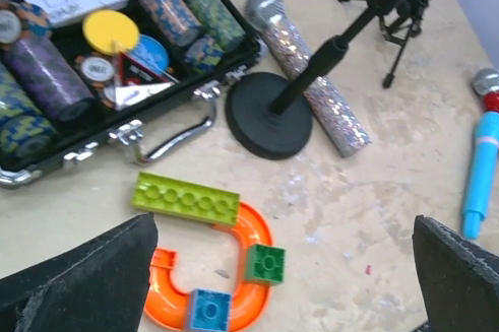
In the photo, the green toy brick @ (165, 195) is found to the left of the gripper.
The left-right offset of the round-base stand @ (272, 134) with respect to the end effector is 3.0 cm to the left.
Measured along the approach axis, the fingertips are short of the round-base stand @ (272, 134) by 26.0 cm.
